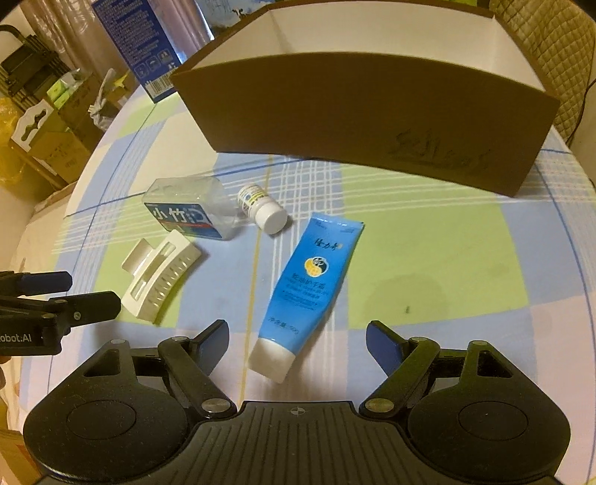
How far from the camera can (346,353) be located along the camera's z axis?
18.6 centimetres

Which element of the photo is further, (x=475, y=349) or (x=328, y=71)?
(x=328, y=71)

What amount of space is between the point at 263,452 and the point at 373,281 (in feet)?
0.575

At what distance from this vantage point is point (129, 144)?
408 mm

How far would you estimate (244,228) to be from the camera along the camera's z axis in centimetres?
25.7

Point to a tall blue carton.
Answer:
[137, 40]

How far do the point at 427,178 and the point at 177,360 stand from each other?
0.247 metres

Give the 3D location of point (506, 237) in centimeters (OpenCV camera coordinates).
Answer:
(17.9, -1.8, 19.0)

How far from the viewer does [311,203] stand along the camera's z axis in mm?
252

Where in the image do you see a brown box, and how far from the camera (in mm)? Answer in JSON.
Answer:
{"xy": [372, 111], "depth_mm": 193}

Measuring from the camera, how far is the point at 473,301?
0.177m

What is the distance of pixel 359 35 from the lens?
0.313m

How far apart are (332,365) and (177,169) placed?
300 mm

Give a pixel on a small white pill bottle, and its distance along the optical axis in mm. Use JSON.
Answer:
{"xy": [262, 208], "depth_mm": 230}

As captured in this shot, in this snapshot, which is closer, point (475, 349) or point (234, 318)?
point (475, 349)

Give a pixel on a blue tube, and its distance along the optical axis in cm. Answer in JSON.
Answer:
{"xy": [307, 291], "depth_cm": 20.0}

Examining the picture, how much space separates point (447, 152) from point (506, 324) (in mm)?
146

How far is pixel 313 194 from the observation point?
10.09 inches

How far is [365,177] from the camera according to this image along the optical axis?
0.251m

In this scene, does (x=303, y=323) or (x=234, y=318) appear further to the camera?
(x=234, y=318)

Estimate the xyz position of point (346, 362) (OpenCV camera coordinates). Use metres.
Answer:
(0.034, 0.072, 0.183)

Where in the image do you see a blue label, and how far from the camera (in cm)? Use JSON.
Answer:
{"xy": [190, 214], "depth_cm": 22.9}
